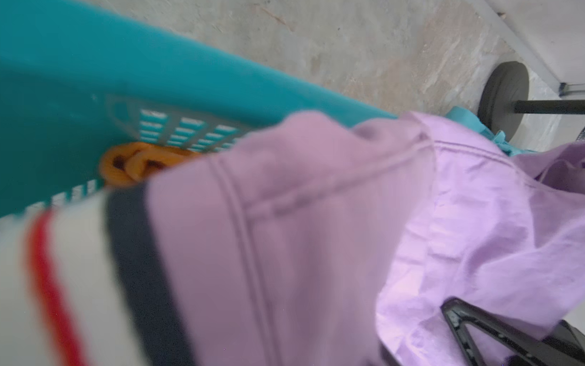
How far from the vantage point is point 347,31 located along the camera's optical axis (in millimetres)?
196

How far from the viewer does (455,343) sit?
0.617 feet

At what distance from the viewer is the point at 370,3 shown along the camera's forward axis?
0.657 ft

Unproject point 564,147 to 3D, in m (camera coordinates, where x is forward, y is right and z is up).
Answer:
(0.152, 0.173, 0.021)

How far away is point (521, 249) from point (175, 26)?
241 mm

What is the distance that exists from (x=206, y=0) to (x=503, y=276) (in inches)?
9.89

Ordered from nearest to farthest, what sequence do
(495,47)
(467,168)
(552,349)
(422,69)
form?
(467,168)
(552,349)
(422,69)
(495,47)

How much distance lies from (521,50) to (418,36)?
0.239 metres

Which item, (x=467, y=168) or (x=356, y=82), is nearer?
(x=467, y=168)

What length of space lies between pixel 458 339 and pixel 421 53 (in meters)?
0.248

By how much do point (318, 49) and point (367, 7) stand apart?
0.194ft

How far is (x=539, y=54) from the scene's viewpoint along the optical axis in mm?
367

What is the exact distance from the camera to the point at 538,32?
320 mm

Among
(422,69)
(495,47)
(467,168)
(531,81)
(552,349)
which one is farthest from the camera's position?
(531,81)

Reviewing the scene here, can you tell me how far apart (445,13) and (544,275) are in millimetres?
242

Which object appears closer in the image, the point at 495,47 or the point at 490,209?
the point at 490,209

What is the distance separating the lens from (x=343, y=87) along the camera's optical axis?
0.208 m

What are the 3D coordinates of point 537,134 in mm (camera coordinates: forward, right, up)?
(487, 499, 92)

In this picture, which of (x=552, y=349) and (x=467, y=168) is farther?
(x=552, y=349)

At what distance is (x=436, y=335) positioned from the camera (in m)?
0.191

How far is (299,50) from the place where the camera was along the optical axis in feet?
0.586

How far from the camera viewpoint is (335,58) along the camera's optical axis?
7.72 inches

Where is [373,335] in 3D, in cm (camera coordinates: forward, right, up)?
(7.1, 2.4, -4.3)
